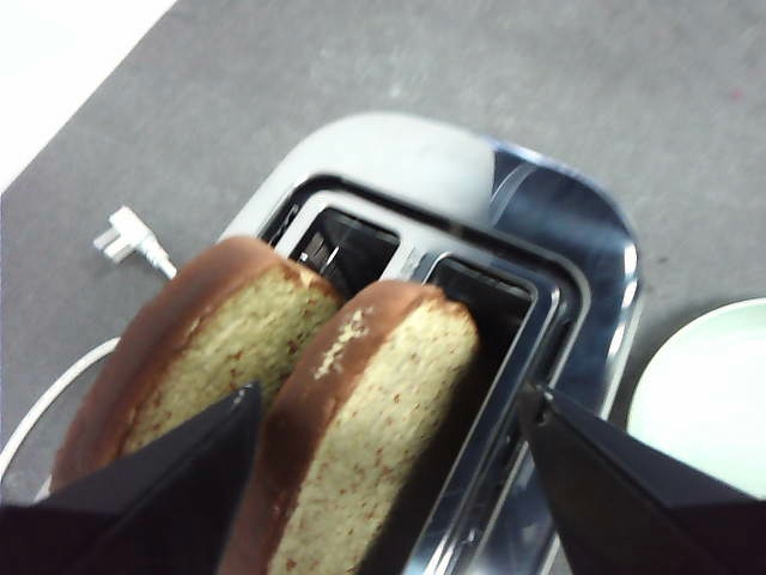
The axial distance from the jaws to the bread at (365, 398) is 0.011 m.
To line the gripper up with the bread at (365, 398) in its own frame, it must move 0.007 m down.
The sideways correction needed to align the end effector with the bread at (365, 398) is 0.007 m left.
